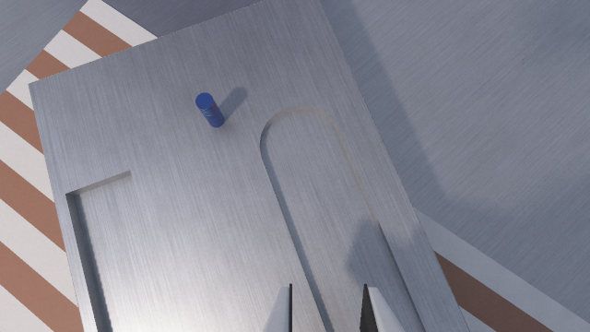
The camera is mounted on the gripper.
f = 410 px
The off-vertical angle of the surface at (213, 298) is 90°.
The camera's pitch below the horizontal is 76°.
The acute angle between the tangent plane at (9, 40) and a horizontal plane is 0°.
